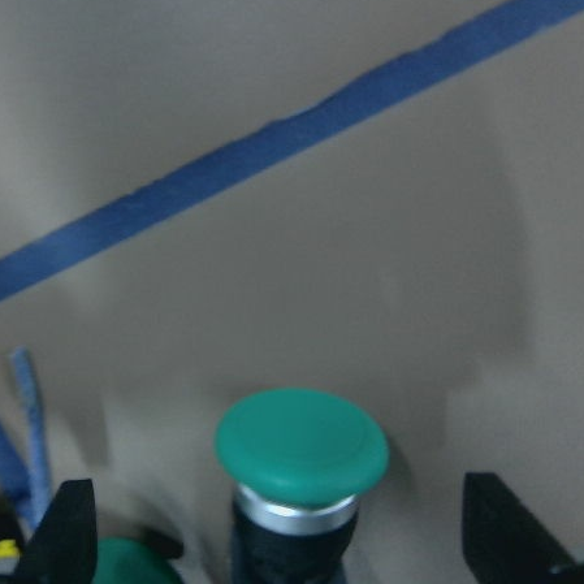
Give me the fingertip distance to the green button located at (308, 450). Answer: 3 cm.
